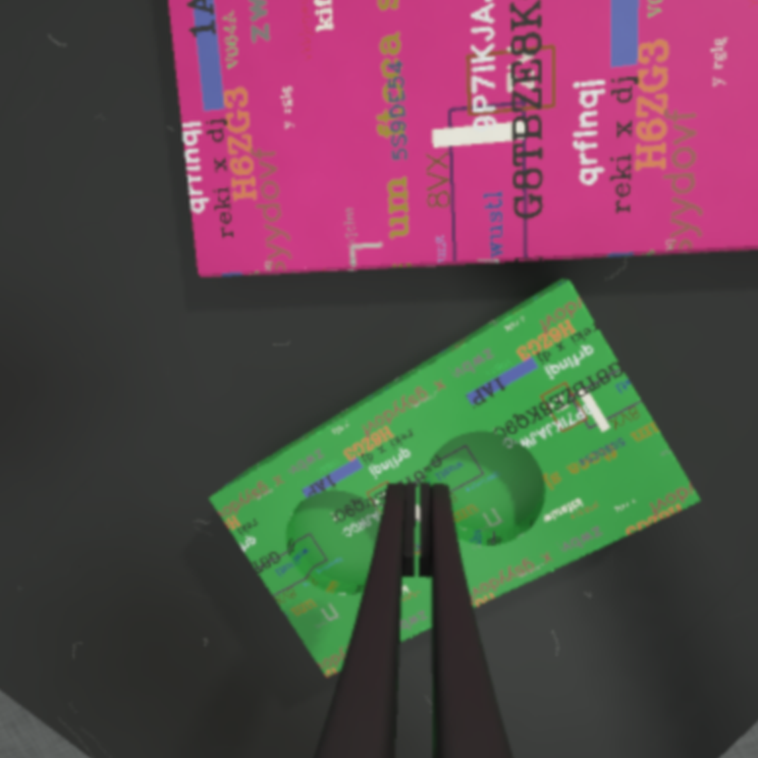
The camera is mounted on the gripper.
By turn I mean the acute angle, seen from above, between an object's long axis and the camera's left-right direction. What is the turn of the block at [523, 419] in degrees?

33

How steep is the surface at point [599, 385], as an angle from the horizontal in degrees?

0

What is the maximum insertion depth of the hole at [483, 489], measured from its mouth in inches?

0.4

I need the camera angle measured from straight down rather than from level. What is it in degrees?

17

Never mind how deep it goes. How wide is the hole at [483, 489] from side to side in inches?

1.4

